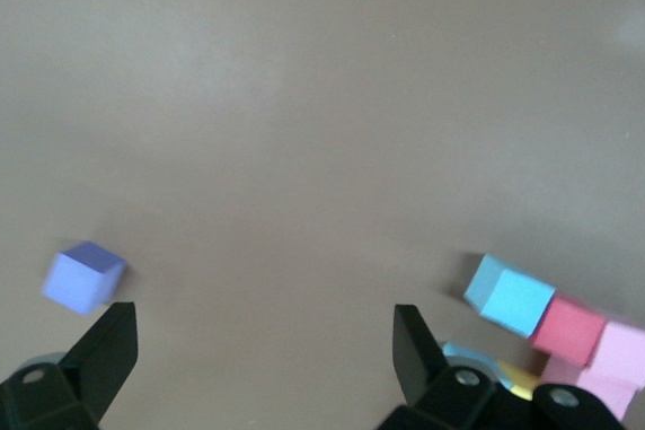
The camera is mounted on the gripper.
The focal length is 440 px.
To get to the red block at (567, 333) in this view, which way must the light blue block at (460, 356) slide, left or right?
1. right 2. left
1. right
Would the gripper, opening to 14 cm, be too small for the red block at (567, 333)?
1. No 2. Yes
1. No
